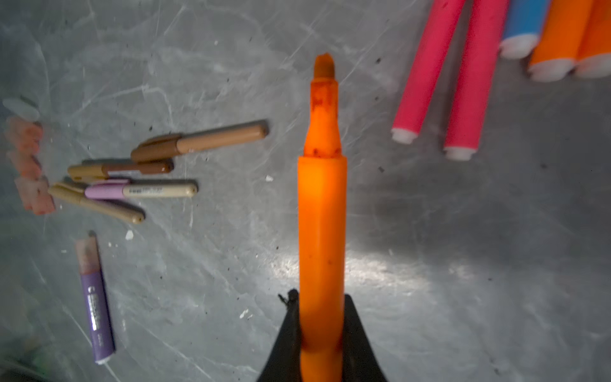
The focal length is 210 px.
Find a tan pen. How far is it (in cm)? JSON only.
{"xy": [64, 191], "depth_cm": 22.9}
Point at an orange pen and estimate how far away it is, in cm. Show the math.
Pixel: (321, 165)
Edge pixels: (298, 217), (345, 217)
Size in the image = 345 - 298 = 47 px
Real size ~ 1.5 cm
Depth = focal length * real size / size in the image = 210 * 1.5 / 47 = 6.7 cm
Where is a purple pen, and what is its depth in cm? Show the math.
Pixel: (102, 343)
Edge pixels: (85, 239), (105, 362)
Size in the image = sqrt((105 - 85)**2 + (362 - 239)**2) = 125 px
Real size ~ 13.0 cm
Depth = focal length * real size / size in the image = 210 * 13.0 / 125 = 21.8 cm
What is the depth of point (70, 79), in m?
0.226
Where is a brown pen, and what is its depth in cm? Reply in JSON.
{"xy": [166, 146], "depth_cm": 17.8}
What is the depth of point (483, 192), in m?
0.123
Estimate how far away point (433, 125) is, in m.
0.127
